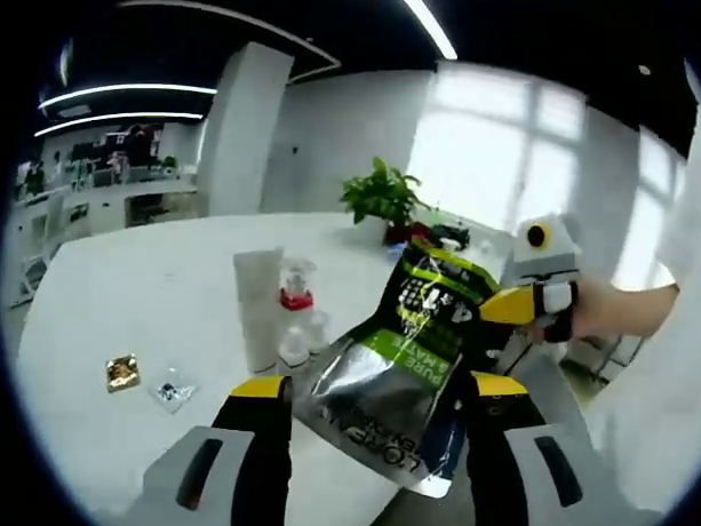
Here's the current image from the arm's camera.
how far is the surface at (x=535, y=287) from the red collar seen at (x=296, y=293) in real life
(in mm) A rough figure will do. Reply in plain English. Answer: approx 240 mm
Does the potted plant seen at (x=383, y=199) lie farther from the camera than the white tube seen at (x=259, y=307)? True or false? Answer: True
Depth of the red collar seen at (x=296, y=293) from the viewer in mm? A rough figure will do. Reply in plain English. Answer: 273 mm from the camera.
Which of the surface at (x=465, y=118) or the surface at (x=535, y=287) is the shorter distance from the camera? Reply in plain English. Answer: The surface at (x=535, y=287), by the look of it.
